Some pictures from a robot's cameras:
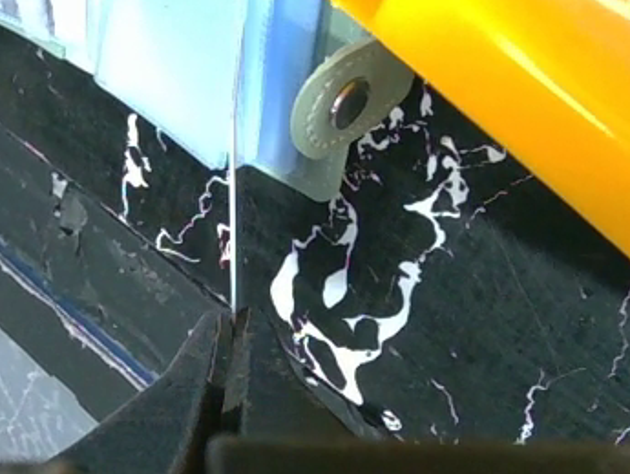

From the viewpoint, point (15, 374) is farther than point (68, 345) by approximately 2.3 inches.
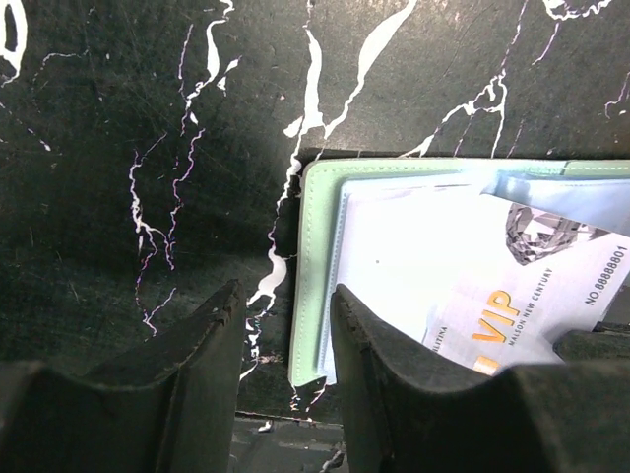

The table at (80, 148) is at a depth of 5.0 inches.
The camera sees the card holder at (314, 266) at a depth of 6.6 inches.
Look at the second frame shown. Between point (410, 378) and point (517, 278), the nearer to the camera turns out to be point (410, 378).
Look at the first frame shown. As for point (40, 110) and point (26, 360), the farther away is point (26, 360).
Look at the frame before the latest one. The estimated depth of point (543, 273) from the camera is 6.8 inches.
